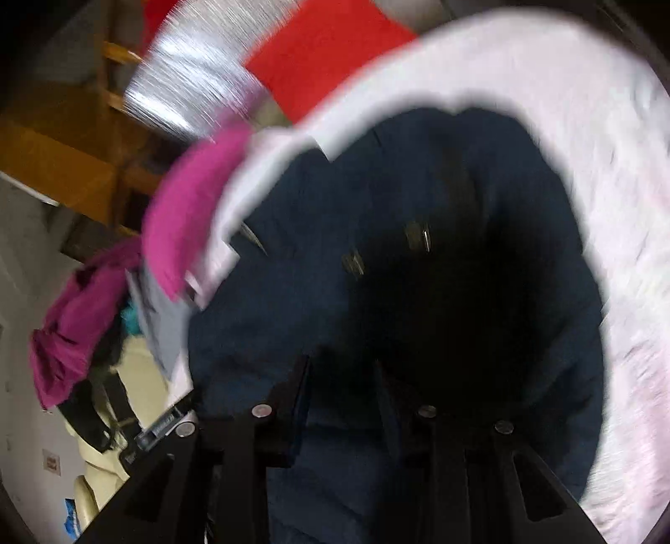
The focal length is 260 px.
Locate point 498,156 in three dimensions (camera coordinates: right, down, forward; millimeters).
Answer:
(82, -71, 100)

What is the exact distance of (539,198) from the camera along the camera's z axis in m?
0.084

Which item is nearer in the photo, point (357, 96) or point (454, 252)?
point (454, 252)

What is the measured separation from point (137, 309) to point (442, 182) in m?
0.862

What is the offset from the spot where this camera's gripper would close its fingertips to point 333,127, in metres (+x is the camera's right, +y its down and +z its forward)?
(-0.011, -0.315, 0.235)

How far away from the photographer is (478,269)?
0.348 feet

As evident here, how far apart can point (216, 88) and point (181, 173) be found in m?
0.445

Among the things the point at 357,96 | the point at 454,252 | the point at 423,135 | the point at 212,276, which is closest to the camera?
the point at 454,252

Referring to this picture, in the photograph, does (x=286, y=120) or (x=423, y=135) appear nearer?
(x=423, y=135)

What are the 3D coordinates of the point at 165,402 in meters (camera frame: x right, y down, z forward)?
(-0.538, 0.336, 0.611)

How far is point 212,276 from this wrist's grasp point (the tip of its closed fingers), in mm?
535

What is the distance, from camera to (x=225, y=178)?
45.7 centimetres

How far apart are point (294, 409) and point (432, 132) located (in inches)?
6.63

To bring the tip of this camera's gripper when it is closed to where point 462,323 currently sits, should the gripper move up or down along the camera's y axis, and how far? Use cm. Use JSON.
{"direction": "up", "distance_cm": 2.3}

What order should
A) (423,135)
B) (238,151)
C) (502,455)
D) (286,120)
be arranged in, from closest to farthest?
(502,455)
(423,135)
(238,151)
(286,120)

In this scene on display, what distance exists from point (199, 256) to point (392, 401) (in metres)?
0.586

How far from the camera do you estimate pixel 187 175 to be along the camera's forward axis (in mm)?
431

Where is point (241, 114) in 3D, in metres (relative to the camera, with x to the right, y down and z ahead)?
(-0.343, -0.633, 0.695)

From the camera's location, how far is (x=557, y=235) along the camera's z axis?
0.078m

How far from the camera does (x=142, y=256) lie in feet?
2.305

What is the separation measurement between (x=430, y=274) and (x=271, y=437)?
0.315 ft

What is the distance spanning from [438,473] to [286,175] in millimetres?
291

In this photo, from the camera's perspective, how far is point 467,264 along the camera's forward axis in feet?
0.356

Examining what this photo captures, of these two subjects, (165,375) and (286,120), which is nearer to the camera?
(165,375)

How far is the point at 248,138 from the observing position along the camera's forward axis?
41.6 centimetres

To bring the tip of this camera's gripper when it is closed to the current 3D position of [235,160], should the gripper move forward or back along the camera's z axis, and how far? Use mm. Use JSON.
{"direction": "forward", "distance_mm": 311}

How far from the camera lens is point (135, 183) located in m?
0.644
